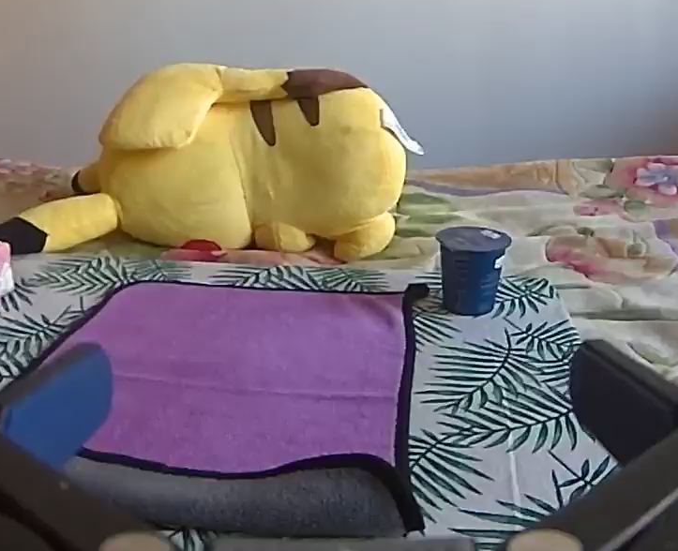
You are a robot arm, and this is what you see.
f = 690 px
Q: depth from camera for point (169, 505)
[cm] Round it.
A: The camera is 36 centimetres from point (169, 505).
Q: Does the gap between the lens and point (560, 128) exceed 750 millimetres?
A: Yes.
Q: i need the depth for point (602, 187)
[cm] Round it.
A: Point (602, 187) sits about 100 centimetres away.
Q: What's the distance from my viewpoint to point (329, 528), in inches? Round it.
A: The camera is 14 inches from point (329, 528).
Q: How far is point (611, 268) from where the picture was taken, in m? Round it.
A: Around 0.76 metres.
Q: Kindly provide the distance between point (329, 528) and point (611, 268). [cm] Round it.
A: About 53 centimetres.
